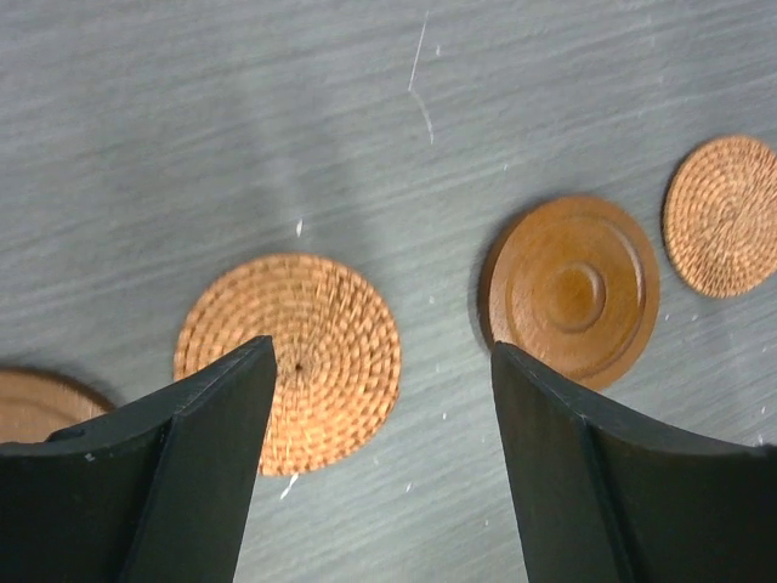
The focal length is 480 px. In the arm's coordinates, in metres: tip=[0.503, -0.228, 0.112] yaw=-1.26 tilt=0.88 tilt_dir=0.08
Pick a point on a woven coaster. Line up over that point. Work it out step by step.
Woven coaster: pixel (304, 334)
Where the gripper would land: (337, 321)
Gap right in the image ≈ -0.015 m
Gap up in the image ≈ -0.006 m
Image right, in the arm's axes = (cos(yaw), sin(yaw)) = (cos(-1.26), sin(-1.26)) = (0.306, -0.952)
Image up, in the arm's axes = (-sin(yaw), cos(yaw)) = (0.952, 0.306)
Move = gap right × image right + gap up × image up = -0.015 × (0.306, -0.952) + (-0.006) × (0.952, 0.306) = (-0.010, 0.012) m
New position = tip + move = (0.503, -0.228) + (-0.010, 0.012) = (0.493, -0.216) m
Distance to move = √((-0.010)² + 0.012²) = 0.016 m
Lined up to begin with (within 0.02 m)? 0.016 < 0.02, so yes
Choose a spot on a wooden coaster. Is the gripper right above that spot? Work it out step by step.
Wooden coaster: pixel (571, 292)
Where the gripper would land: (337, 321)
Gap right in the image ≈ 0.129 m
Gap up in the image ≈ 0.014 m
Image right, in the arm's axes = (cos(yaw), sin(yaw)) = (cos(-1.26), sin(-1.26)) = (0.306, -0.952)
Image up, in the arm's axes = (-sin(yaw), cos(yaw)) = (0.952, 0.306)
Move = gap right × image right + gap up × image up = 0.129 × (0.306, -0.952) + 0.014 × (0.952, 0.306) = (0.053, -0.119) m
New position = tip + move = (0.503, -0.228) + (0.053, -0.119) = (0.556, -0.347) m
Distance to move = √(0.053² + (-0.119)²) = 0.130 m
Lined up (within 0.02 m)? 0.130 ≥ 0.02, so no
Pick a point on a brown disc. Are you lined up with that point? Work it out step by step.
Brown disc: pixel (30, 407)
Where the gripper would land: (337, 321)
Gap right in the image ≈ -0.128 m
Gap up in the image ≈ -0.032 m
Image right, in the arm's axes = (cos(yaw), sin(yaw)) = (cos(-1.26), sin(-1.26)) = (0.306, -0.952)
Image up, in the arm's axes = (-sin(yaw), cos(yaw)) = (0.952, 0.306)
Move = gap right × image right + gap up × image up = -0.128 × (0.306, -0.952) + (-0.032) × (0.952, 0.306) = (-0.070, 0.112) m
New position = tip + move = (0.503, -0.228) + (-0.070, 0.112) = (0.433, -0.116) m
Distance to move = √((-0.070)² + 0.112²) = 0.132 m
Lined up (within 0.02 m)? 0.132 ≥ 0.02, so no
